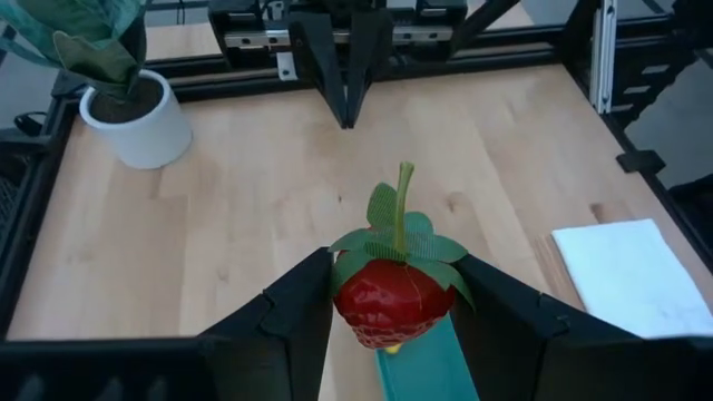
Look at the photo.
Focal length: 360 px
The red toy strawberry at (397, 282) lies roughly 25 millimetres from the fingertips.
